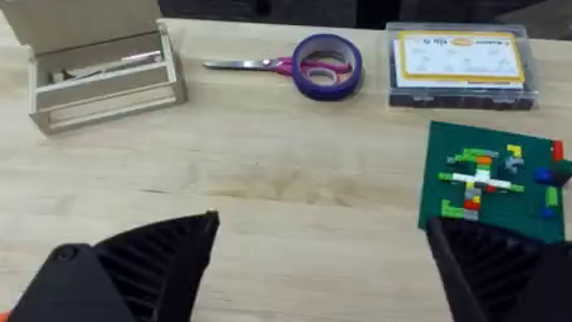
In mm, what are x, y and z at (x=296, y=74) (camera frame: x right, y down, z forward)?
(14, -117, 633)

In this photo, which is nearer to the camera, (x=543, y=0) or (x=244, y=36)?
(x=244, y=36)

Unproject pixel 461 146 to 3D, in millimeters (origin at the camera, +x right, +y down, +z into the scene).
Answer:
(220, -18, 570)

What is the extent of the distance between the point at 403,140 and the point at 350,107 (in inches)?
3.44

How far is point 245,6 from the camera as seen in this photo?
226.4cm

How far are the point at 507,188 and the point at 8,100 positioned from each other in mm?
665

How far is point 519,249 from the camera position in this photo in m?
0.141

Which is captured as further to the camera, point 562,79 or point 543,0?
point 543,0

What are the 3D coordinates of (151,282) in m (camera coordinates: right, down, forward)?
(-0.039, 0.036, 0.138)

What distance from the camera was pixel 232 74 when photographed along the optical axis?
676 millimetres

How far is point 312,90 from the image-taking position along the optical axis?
622 millimetres

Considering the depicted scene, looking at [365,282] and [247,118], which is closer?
[365,282]

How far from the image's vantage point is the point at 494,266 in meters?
0.136

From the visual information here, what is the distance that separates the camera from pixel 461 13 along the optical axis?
2060 millimetres

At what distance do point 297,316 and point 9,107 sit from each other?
494mm

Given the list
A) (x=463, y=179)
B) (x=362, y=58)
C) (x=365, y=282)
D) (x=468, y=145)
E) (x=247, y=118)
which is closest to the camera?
(x=365, y=282)

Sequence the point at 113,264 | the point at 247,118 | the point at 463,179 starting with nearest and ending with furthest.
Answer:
1. the point at 113,264
2. the point at 463,179
3. the point at 247,118

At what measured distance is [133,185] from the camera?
0.574 metres

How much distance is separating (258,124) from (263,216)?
0.138 metres

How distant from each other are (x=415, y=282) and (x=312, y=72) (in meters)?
0.323

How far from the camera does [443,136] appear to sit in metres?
0.582

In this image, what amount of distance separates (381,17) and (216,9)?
3.053ft

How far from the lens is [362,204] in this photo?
0.536 meters
